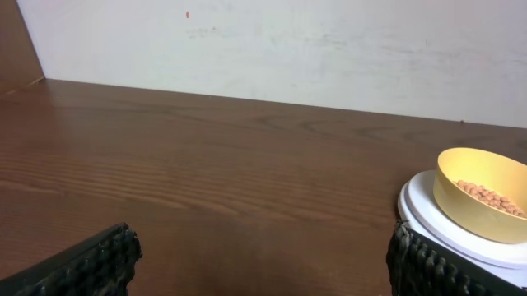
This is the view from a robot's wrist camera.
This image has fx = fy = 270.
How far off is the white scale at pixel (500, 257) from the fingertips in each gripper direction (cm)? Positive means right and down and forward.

+23.1, +13.9, +11.6

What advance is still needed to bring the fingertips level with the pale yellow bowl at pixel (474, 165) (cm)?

21.2

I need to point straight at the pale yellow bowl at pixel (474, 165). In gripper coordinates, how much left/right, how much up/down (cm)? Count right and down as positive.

+25.6, +8.9

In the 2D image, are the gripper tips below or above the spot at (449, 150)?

below

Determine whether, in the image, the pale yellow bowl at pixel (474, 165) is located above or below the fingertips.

above

